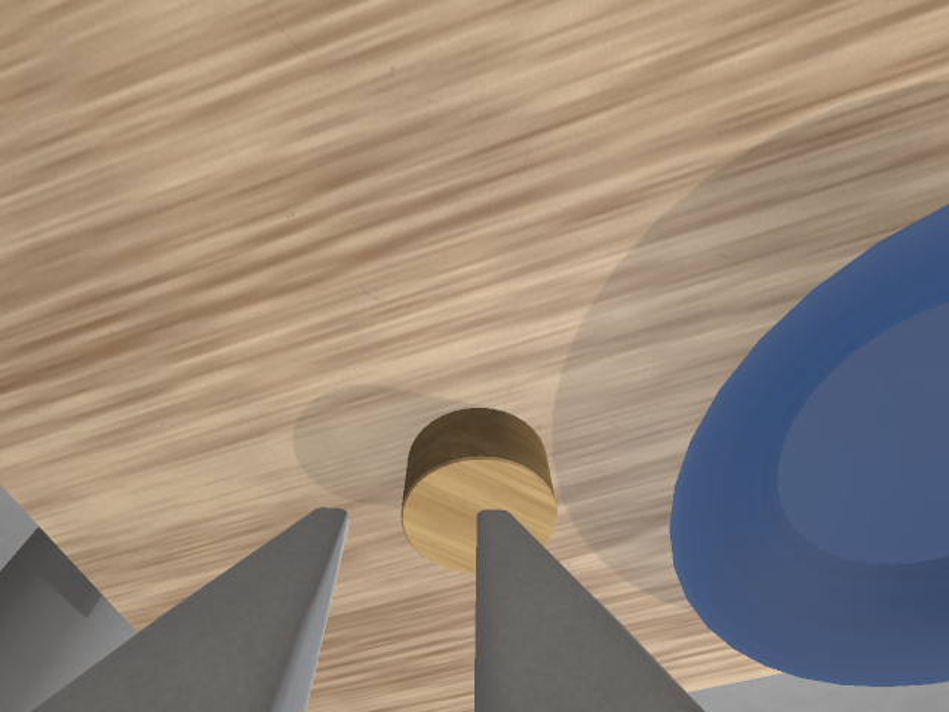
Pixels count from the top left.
(1) Tell me the end-effector-frame translation to the spot at (748, 276).
Solution: Right: 79 mm, up: 9 mm, forward: 79 mm
(2) Tell me the end-effector-frame translation to the spot at (372, 307).
Solution: Left: 18 mm, up: 1 mm, forward: 76 mm
(3) Tell me the end-effector-frame translation to the spot at (797, 94).
Solution: Right: 81 mm, up: 53 mm, forward: 79 mm
(4) does the cylinder fall within 26 mm of gripper tips
Solution: No
